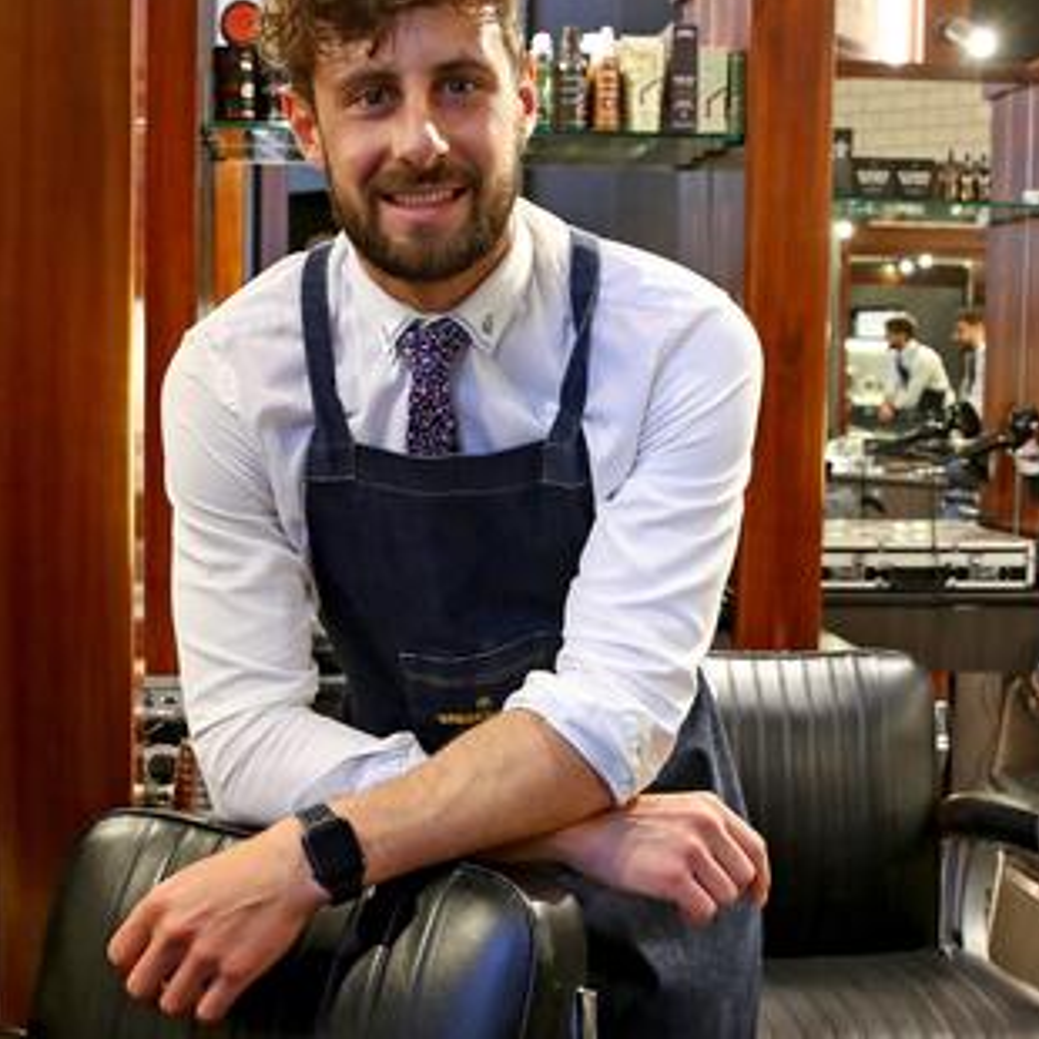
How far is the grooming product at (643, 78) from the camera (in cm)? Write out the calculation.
Opposite edges: (640, 35), (642, 133)
Actual size ≈ 17.0 cm
Size in pixels = √((642 − 640)² + (133 − 35)²) = 98 px
Focal length ≈ 1630 px
Depth = focal length × actual size / size in pixels = 1630 × 17.0 / 98 = 282.8 cm
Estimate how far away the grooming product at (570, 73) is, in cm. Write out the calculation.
Opposite edges: (570, 26), (571, 131)
Actual size ≈ 18.6 cm
Size in pixels = √((571 − 570)² + (131 − 26)²) = 105 px
Depth = focal length × actual size / size in pixels = 1630 × 18.6 / 105 = 288.7 cm
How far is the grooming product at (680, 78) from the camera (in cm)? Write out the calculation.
Opposite edges: (681, 22), (681, 134)
Actual size ≈ 19.3 cm
Size in pixels = 134 − 22 = 112 px
Depth = focal length × actual size / size in pixels = 1630 × 19.3 / 112 = 280.9 cm
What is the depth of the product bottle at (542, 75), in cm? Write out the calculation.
Opposite edges: (541, 31), (541, 131)
Actual size ≈ 17.9 cm
Size in pixels = 131 − 31 = 100 px
Depth = focal length × actual size / size in pixels = 1630 × 17.9 / 100 = 291.8 cm
